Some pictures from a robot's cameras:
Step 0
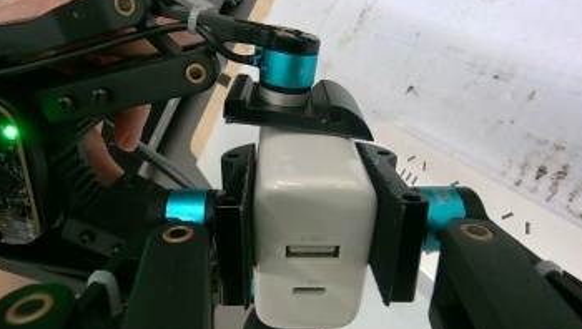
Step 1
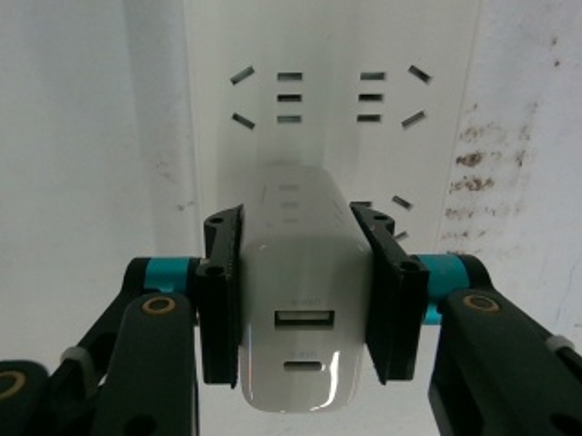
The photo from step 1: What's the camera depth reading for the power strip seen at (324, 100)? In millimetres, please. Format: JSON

{"value_mm": 121}

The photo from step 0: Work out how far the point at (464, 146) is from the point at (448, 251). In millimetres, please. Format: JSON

{"value_mm": 268}

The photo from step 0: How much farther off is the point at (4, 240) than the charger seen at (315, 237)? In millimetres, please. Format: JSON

{"value_mm": 35}

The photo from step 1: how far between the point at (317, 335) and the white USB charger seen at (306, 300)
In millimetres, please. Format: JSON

{"value_mm": 9}

